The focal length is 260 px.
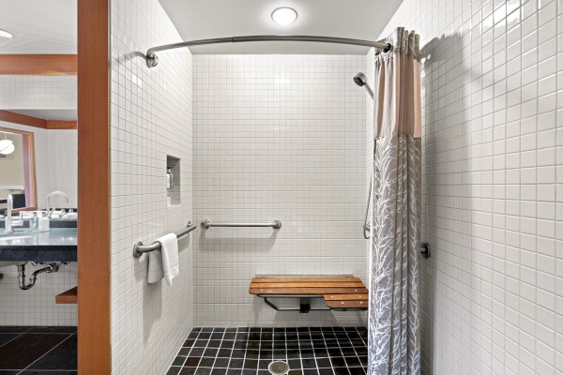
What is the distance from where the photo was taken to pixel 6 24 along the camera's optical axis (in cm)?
162

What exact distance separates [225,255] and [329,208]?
0.98 metres

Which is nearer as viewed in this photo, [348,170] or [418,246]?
[418,246]

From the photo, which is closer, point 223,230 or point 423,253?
point 423,253

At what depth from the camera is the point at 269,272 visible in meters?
2.23

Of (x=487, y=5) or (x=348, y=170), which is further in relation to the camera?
(x=348, y=170)

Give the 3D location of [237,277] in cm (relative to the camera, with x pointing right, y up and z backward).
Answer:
(-38, -78, -223)

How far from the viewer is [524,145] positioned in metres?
0.83

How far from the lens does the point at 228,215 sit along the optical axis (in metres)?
2.23

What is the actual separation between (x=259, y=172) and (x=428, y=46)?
4.67ft

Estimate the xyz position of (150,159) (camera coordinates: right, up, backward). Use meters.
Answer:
(-0.76, 0.16, -1.50)

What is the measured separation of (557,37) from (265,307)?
227cm

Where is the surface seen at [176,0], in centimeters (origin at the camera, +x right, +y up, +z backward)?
(-65, 116, -160)

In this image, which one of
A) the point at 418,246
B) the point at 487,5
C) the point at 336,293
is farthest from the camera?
the point at 336,293

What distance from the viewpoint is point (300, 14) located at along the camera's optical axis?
172 cm

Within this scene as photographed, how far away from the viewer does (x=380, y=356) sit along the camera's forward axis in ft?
4.14

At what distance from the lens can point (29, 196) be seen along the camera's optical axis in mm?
2031

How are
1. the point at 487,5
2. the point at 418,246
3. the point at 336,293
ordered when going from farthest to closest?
the point at 336,293 → the point at 418,246 → the point at 487,5

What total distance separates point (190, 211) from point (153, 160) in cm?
74

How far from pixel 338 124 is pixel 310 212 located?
80cm

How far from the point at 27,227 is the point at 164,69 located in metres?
1.59

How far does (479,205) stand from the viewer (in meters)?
1.02

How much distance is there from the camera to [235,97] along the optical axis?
2.21 meters
